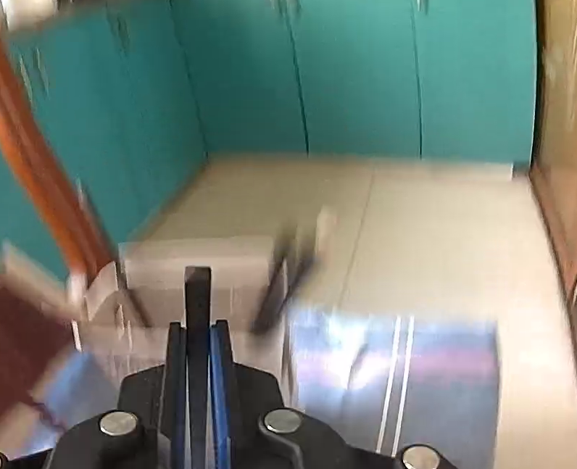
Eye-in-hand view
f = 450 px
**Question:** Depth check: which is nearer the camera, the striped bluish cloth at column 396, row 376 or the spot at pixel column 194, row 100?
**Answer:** the striped bluish cloth at column 396, row 376

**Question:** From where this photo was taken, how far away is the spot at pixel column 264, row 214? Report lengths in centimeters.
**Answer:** around 149.8 cm

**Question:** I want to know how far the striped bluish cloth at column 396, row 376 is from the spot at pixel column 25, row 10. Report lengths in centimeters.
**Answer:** around 120.1 cm

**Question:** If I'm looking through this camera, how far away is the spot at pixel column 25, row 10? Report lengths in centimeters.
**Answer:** around 93.1 cm

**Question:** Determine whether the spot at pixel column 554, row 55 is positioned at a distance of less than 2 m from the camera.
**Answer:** yes

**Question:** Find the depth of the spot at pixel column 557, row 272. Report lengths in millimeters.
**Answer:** around 1085 mm

